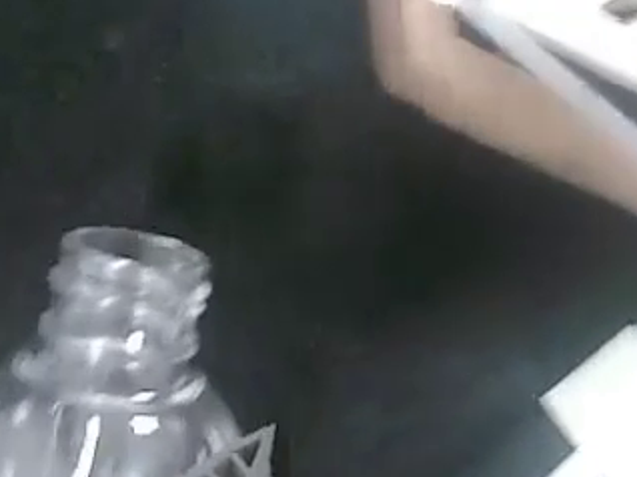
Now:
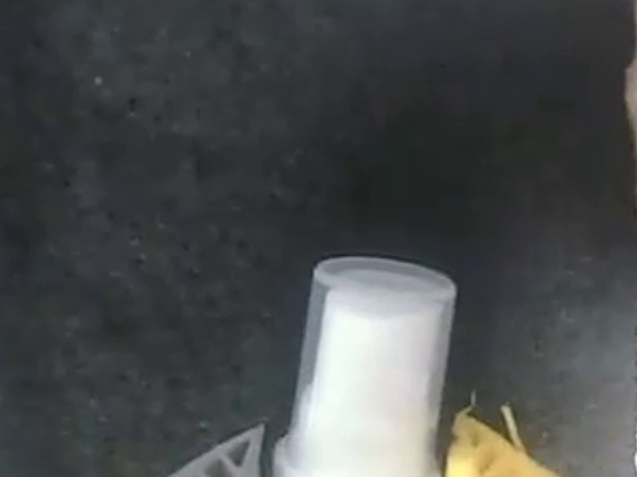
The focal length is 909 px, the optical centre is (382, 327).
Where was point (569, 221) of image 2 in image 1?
out of view
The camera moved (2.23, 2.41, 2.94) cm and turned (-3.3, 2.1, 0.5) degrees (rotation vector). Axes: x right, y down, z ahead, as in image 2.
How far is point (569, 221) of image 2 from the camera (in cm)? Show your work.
Same point in image 1: out of view, so can't triangulate
Depth ≈ 12.2 cm
